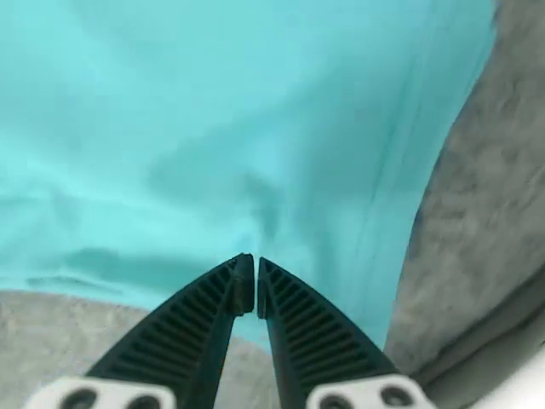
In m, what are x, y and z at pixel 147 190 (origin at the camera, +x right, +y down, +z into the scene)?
(-0.055, -0.006, 0.160)

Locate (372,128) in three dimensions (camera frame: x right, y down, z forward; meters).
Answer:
(0.035, -0.029, 0.147)

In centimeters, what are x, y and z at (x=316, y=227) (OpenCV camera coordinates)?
(1.5, 0.9, 15.7)

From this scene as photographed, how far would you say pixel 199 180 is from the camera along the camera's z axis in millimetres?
157

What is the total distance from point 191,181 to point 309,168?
4.9 centimetres

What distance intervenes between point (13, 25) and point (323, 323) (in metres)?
0.14

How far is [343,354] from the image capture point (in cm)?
8.8

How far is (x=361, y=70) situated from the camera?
139 mm

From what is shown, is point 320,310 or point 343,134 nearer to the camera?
point 320,310

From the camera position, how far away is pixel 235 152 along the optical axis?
0.15 metres

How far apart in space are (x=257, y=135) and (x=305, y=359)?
0.09 meters

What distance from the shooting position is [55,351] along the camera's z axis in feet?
0.65

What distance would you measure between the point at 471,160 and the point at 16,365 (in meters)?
0.24

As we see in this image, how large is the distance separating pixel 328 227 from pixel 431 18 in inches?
3.29

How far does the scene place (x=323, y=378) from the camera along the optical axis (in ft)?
0.26

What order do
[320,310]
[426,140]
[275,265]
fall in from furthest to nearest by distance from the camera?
[426,140], [275,265], [320,310]

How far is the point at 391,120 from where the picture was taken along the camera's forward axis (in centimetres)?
14.5

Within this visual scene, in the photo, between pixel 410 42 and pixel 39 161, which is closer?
pixel 410 42

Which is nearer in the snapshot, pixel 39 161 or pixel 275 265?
pixel 275 265

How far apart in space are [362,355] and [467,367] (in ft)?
0.40

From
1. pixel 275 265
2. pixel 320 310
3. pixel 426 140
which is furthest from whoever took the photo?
pixel 426 140

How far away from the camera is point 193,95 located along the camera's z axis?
14.4 centimetres

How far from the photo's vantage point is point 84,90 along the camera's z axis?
0.14 meters
